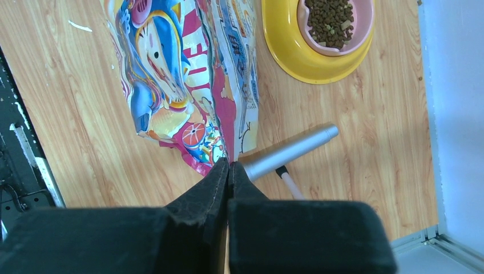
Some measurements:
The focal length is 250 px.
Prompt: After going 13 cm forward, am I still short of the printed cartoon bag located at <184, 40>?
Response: no

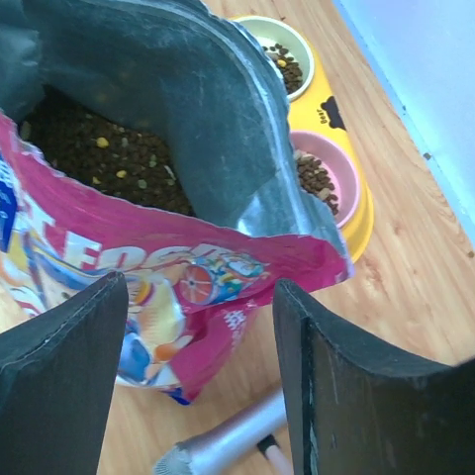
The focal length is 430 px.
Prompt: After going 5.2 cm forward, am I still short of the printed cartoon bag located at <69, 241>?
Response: no

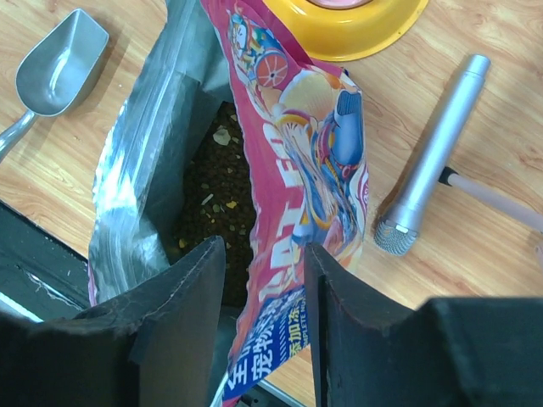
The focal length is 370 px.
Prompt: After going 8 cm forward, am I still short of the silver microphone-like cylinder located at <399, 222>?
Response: yes

